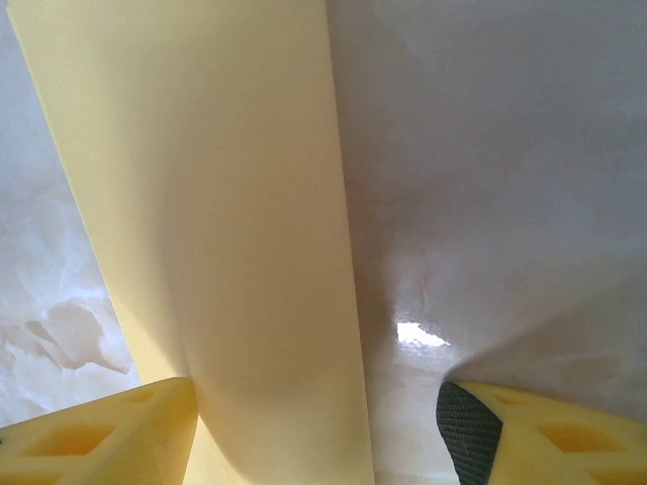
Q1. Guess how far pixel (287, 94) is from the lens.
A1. 0.075 m

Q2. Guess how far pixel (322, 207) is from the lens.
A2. 0.082 m

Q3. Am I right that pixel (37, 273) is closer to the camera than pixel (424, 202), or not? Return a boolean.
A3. false

